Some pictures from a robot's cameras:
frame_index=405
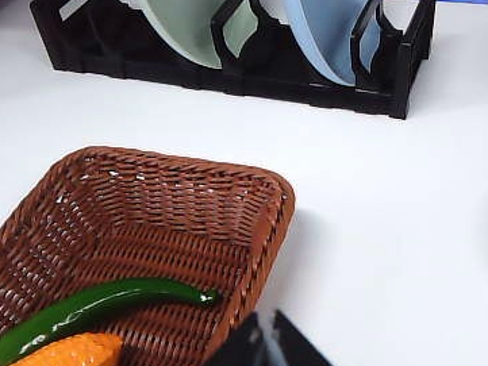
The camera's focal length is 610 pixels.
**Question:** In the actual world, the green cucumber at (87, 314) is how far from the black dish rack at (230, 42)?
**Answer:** Approx. 0.362 meters.

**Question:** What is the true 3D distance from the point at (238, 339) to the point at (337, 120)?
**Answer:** Approx. 0.491 meters.

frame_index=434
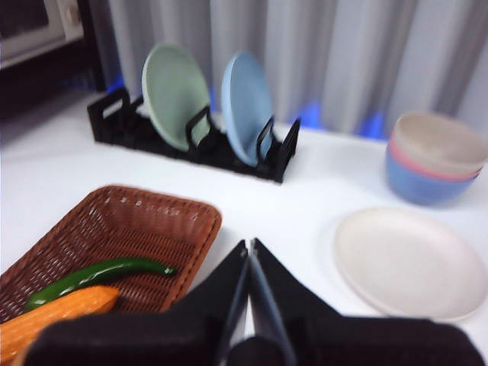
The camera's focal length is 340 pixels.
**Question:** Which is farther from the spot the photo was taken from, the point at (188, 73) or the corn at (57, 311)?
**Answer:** The point at (188, 73).

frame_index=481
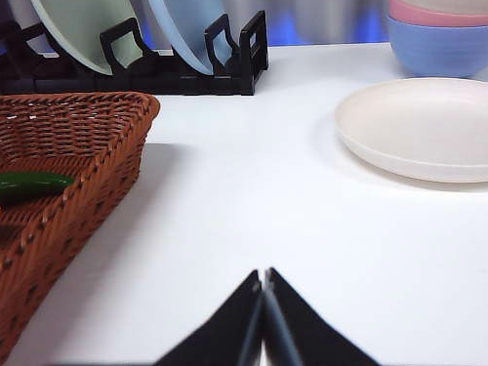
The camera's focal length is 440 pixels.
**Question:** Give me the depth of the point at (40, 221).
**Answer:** Approx. 0.249 meters.

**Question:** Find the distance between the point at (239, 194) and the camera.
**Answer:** Approx. 0.375 meters.

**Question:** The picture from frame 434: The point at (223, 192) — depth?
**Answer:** Approx. 0.608 meters.

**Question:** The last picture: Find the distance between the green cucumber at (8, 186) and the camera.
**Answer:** Approx. 0.348 meters.

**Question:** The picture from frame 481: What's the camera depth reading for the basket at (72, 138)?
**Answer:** Approx. 0.426 meters.

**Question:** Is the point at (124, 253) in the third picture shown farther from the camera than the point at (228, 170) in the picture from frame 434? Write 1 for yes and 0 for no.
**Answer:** 0

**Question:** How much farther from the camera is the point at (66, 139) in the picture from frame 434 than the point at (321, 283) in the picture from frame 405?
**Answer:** 0.274 meters.

